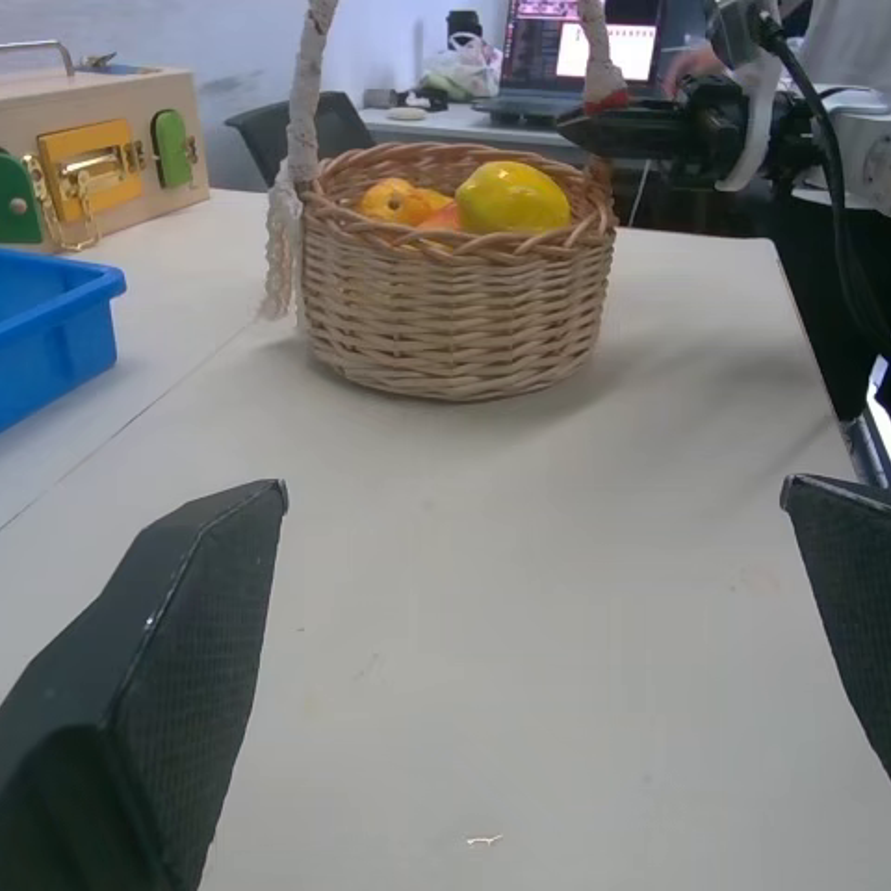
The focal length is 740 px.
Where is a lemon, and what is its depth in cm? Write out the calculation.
Pixel: (509, 195)
Endpoints: (457, 197), (567, 197)
Size in pixels = 567 − 457 = 110 px
True size ≈ 6.6 cm
Depth = focal length × true size / size in pixels = 740 × 6.6 / 110 = 44.4 cm
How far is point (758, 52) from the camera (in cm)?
36.6
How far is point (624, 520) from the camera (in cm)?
34.0
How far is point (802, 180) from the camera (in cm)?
41.7
